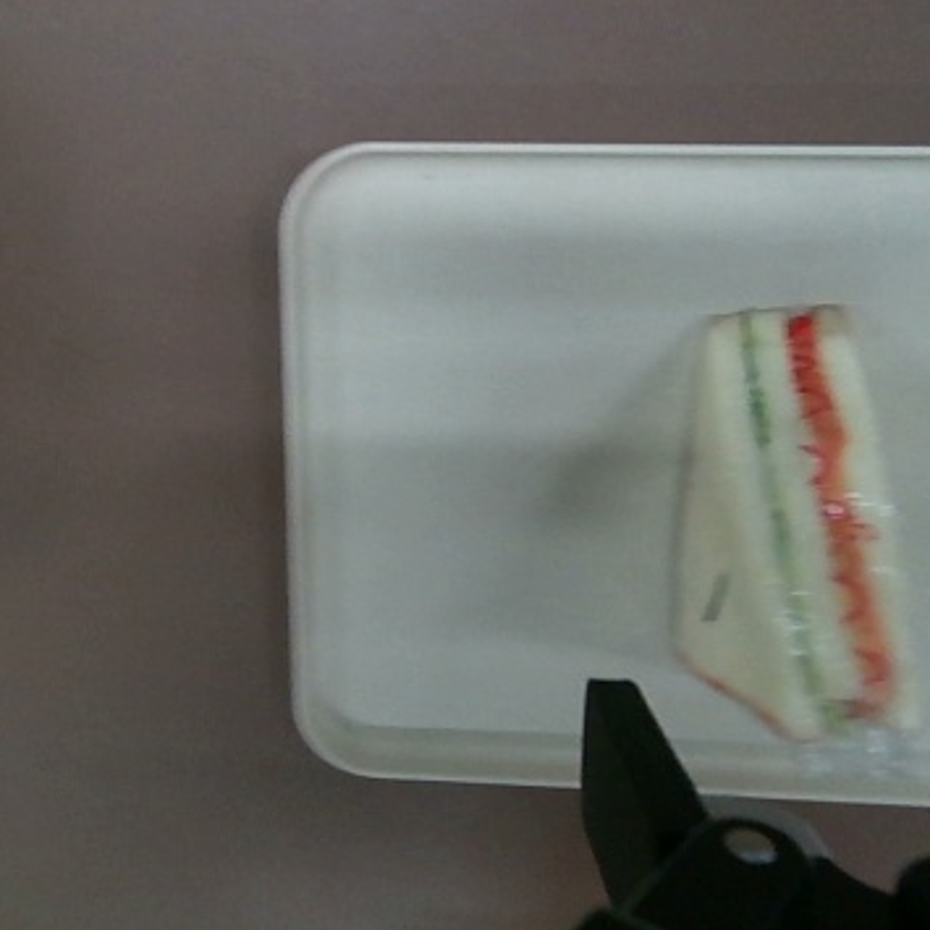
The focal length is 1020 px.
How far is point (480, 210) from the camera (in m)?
0.37
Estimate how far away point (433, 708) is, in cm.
43.4
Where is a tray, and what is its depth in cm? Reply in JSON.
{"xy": [483, 459], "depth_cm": 39.8}
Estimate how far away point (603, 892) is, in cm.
45.2
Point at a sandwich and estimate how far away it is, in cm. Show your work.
Position in the image: (795, 522)
Opposite edges: (749, 313), (806, 739)
Size in the image = sqrt((806 - 749)^2 + (739 - 313)^2) = 430 px
Actual size ≈ 14.7 cm
Distance from the camera = focal length * actual size / size in the image = 1020 * 14.7 / 430 = 34.9 cm
